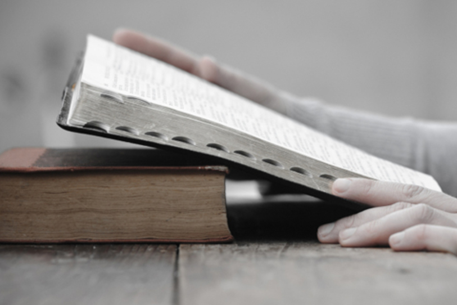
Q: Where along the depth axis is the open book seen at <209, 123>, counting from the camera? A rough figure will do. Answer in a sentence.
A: From the lens, the open book seen at <209, 123> is about 292 mm away.
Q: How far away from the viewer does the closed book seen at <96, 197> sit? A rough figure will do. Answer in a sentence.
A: The closed book seen at <96, 197> has a depth from the camera of 294 mm.
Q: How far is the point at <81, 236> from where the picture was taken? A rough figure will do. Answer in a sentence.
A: The estimated depth of the point at <81, 236> from the camera is 299 mm.
